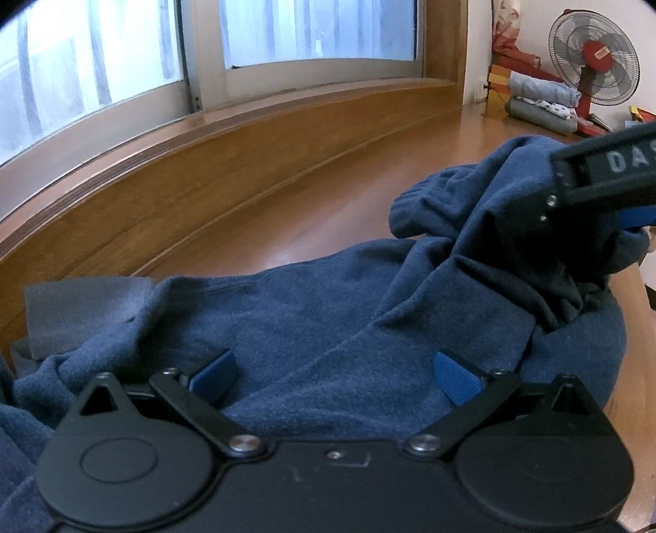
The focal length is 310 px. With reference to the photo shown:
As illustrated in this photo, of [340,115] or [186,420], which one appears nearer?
[186,420]

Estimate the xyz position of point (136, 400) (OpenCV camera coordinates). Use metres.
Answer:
(-0.058, 0.036, 0.070)

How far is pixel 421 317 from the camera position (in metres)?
0.128

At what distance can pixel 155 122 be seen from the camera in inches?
9.92

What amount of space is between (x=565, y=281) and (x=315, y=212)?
0.676 feet

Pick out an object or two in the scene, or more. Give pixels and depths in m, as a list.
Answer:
- dark blue sweatshirt (312,312): 0.150 m

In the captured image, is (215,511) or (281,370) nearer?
(215,511)

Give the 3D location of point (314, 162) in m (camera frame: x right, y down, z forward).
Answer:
(-0.024, -0.130, 0.329)

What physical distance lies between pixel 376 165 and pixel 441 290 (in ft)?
0.837

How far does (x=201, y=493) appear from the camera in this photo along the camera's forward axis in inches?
1.55

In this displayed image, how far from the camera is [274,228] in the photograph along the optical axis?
0.823 feet

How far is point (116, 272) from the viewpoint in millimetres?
183

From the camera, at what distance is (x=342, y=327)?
14.2cm

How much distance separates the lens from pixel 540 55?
827 mm

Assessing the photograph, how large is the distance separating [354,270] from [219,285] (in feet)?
0.247

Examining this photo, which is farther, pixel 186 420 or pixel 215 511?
pixel 186 420

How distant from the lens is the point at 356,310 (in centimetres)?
14.9

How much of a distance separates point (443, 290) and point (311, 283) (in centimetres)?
7.0
